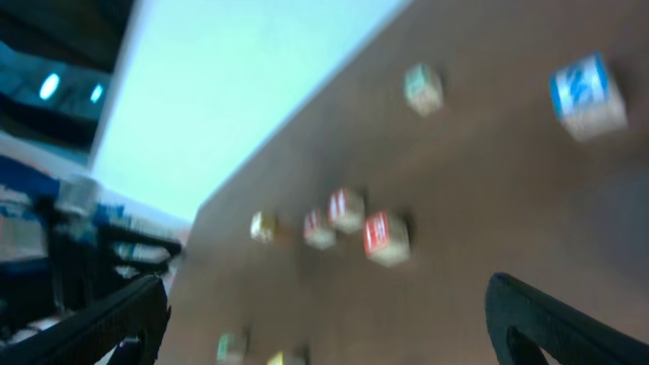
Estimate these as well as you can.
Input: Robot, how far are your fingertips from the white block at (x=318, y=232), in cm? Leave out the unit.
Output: 30.0
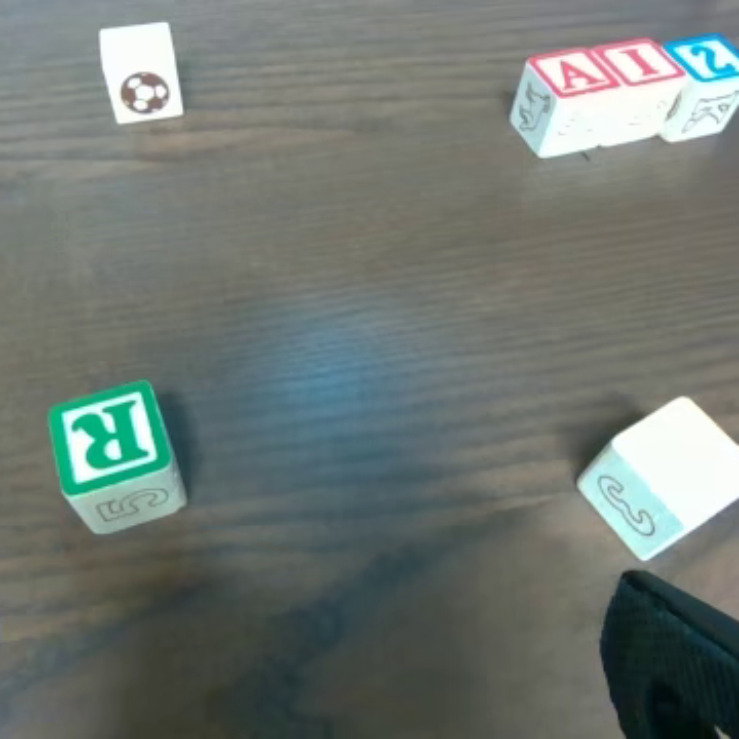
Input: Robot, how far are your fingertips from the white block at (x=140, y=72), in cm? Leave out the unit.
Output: 25.5
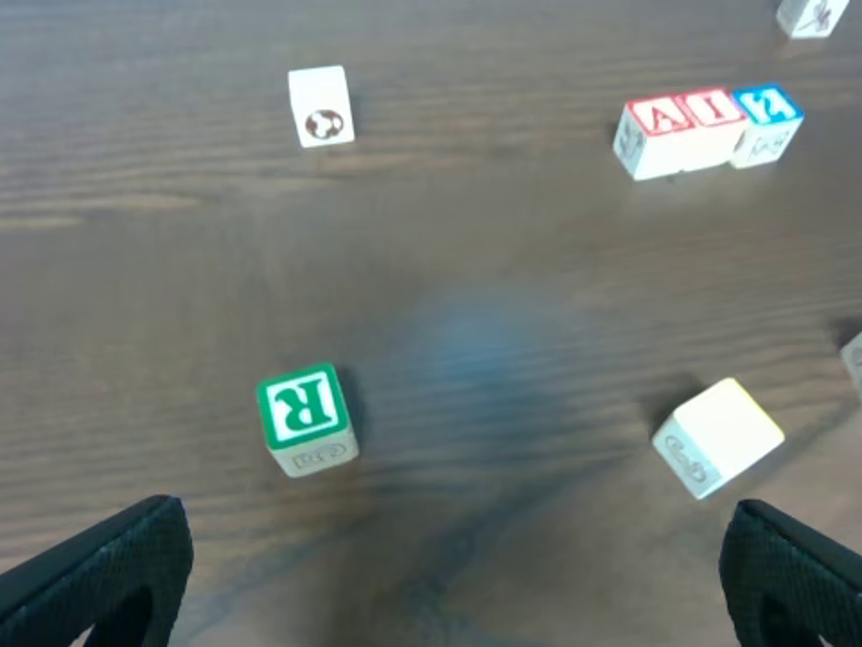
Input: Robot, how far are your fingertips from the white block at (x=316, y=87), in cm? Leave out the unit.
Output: 28.5
